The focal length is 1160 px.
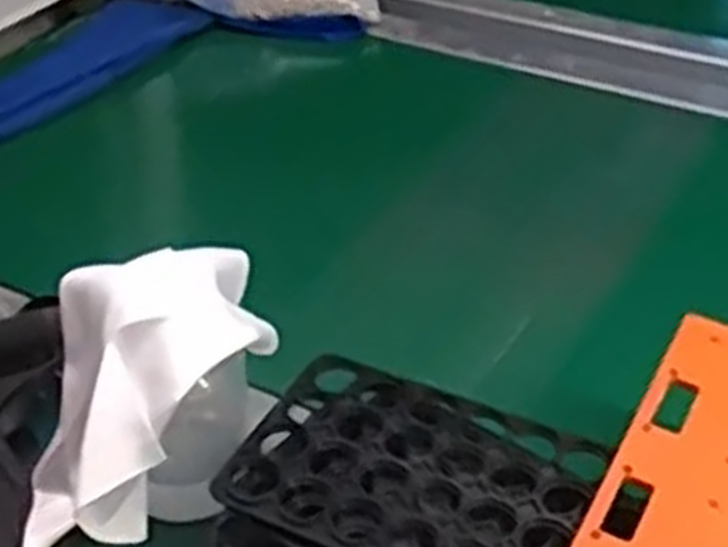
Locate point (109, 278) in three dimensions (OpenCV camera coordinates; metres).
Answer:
(-0.108, 0.002, 0.492)

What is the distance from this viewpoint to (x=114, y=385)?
46.9 centimetres

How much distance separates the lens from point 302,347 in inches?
23.28

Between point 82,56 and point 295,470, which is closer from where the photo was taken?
point 295,470

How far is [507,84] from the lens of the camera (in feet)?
2.827

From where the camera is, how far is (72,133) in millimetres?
852

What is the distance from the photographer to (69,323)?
50.7 centimetres

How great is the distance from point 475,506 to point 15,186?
0.506 meters

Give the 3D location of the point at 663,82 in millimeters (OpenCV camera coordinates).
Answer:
(223, -143, 876)

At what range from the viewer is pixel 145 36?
36.51 inches

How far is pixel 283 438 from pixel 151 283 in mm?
89

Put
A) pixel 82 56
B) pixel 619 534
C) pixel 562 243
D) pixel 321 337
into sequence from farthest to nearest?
pixel 82 56
pixel 562 243
pixel 321 337
pixel 619 534

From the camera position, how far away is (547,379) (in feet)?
1.988

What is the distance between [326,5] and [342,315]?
0.399 meters

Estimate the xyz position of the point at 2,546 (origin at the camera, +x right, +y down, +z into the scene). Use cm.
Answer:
(-15.5, 11.7, 49.8)

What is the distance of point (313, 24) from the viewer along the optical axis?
94.8 centimetres

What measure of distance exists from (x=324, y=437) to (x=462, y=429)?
60mm

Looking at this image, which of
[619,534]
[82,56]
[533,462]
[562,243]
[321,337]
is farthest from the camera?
[82,56]

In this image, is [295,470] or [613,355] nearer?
[295,470]

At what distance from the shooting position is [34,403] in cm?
56.7

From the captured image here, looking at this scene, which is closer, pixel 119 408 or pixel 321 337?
pixel 119 408

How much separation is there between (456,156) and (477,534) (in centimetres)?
36.9

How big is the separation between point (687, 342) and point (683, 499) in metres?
0.085
